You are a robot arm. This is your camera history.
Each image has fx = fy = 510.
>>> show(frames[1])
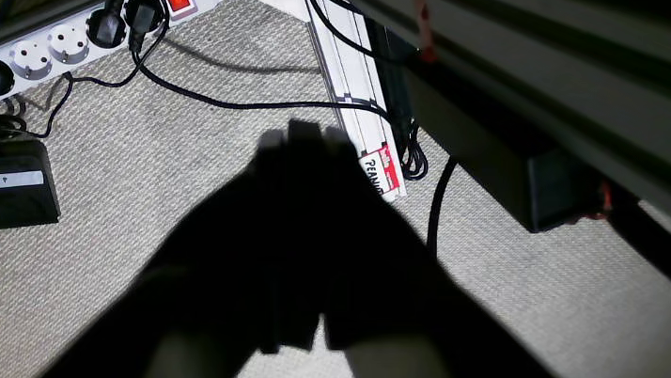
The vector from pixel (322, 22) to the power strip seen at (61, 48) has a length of 275 millimetres.
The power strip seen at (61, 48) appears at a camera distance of 468 millimetres.
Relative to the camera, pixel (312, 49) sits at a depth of 635 millimetres.
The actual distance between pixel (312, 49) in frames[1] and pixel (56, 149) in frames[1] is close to 345 millimetres.
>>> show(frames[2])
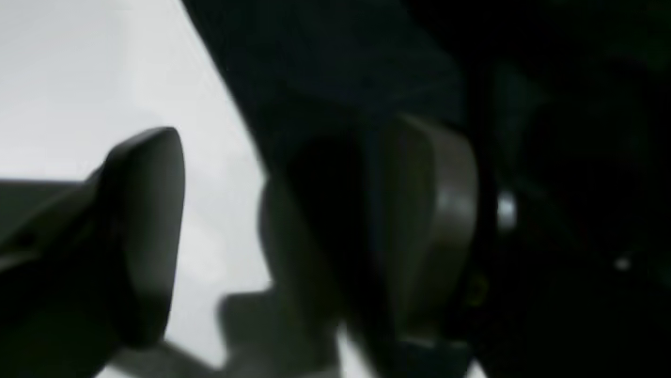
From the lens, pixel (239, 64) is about 151 millimetres away.
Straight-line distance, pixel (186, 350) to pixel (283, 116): 74 millimetres.
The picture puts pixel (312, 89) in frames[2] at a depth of 162 millimetres.
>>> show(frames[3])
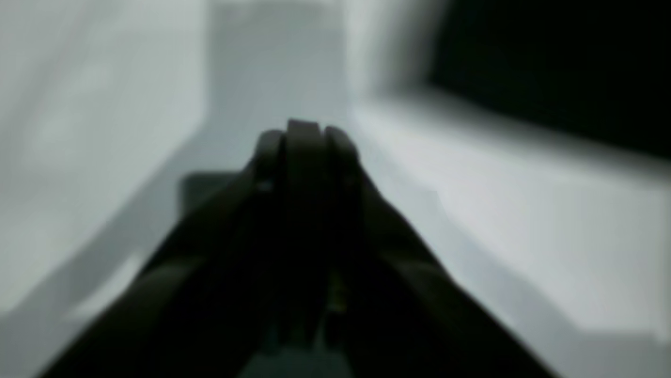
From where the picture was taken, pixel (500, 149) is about 146 millimetres away.
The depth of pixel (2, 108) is 141 millimetres.
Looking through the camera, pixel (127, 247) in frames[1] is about 714 millimetres away.
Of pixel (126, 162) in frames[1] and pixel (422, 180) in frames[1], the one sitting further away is pixel (422, 180) in frames[1].
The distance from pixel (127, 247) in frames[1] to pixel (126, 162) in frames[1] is 135 millimetres.
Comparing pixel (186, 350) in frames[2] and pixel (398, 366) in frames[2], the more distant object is pixel (398, 366) in frames[2].
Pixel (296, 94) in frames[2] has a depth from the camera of 159 millimetres.
